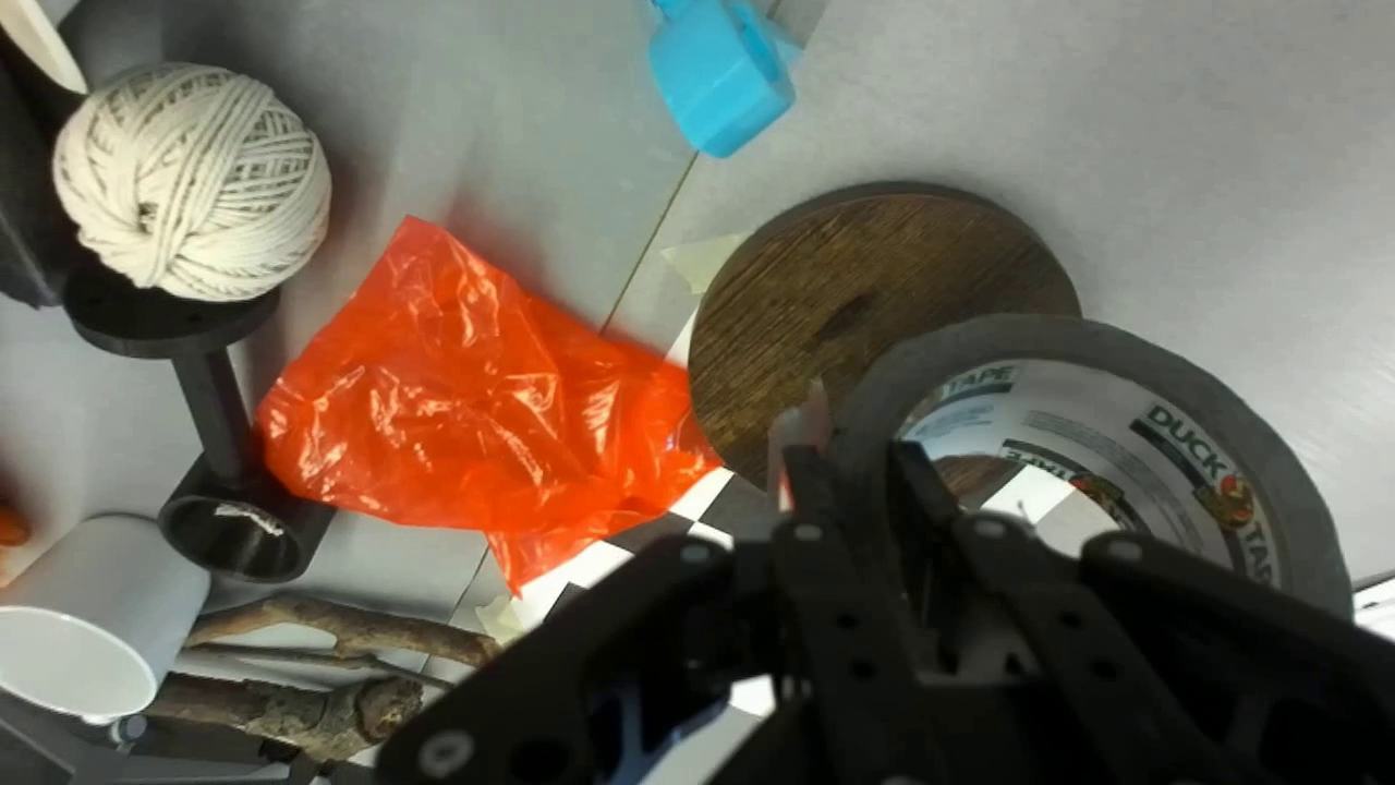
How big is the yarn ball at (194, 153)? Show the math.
Physical size ≈ 7.7 cm
Edges: (177, 296), (206, 65)
Size in pixels = √((206 - 177)² + (296 - 65)²) = 233 px
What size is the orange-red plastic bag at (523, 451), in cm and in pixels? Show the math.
Physical size ≈ 17.8 cm
Edges: (319, 332), (644, 521)
Size in pixels = √((644 - 319)² + (521 - 332)²) = 376 px
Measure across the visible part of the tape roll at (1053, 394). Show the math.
Physical size ≈ 9.8 cm
Edges: (834, 432), (1307, 476)
Size in pixels = √((1307 - 834)² + (476 - 432)²) = 475 px
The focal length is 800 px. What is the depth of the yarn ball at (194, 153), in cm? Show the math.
Depth = focal length × physical size / size in pixels = 800 × 7.7 / 233 = 26.4 cm
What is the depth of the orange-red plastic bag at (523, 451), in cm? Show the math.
Depth = focal length × physical size / size in pixels = 800 × 17.8 / 376 = 37.9 cm
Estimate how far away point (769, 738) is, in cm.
8.8
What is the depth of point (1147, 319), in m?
0.343
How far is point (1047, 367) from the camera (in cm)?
18.8
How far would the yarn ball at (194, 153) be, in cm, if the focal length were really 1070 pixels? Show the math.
Depth = focal length × physical size / size in pixels = 1070 × 7.7 / 233 = 35.4 cm
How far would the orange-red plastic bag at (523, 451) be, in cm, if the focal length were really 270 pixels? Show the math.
Depth = focal length × physical size / size in pixels = 270 × 17.8 / 376 = 12.8 cm
